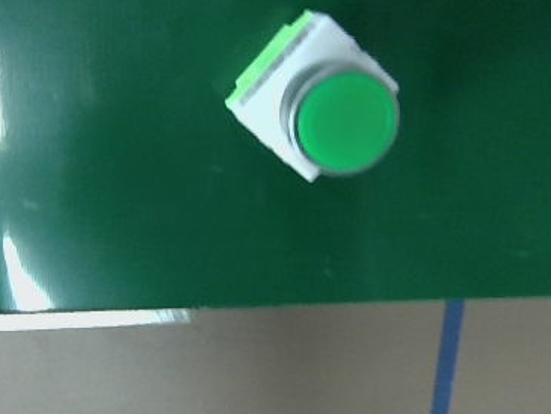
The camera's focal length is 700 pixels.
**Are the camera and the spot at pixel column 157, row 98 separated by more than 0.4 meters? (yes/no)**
No

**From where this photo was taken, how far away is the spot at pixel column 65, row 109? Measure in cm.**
21.8 centimeters

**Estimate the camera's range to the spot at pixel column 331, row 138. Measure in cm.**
19.3 centimeters

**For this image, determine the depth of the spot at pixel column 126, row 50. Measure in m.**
0.217 meters

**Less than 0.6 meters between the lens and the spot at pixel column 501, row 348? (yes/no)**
Yes

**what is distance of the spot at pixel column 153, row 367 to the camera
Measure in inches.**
13.0 inches

